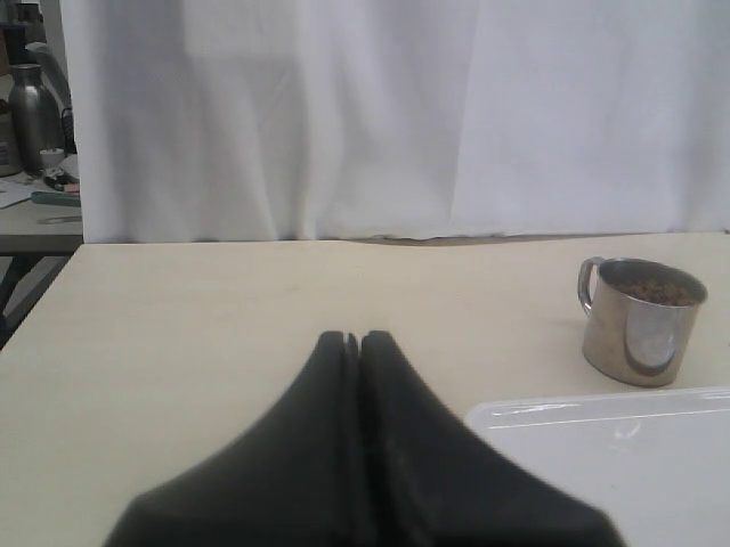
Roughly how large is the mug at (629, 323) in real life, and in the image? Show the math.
Real span: about 11.0 cm
Edges: (612, 377), (650, 261)
Apparent span = sqrt((650 - 612)^2 + (377 - 261)^2) = 122 px
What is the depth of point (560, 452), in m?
0.389
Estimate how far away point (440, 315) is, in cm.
55.1
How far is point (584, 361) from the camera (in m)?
0.487
